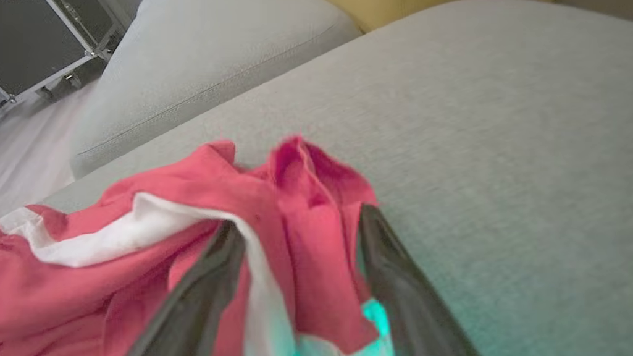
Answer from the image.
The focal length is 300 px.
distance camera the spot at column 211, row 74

49.4 cm

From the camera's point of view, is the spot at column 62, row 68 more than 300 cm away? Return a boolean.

false

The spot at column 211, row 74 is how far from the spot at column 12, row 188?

152.0 cm

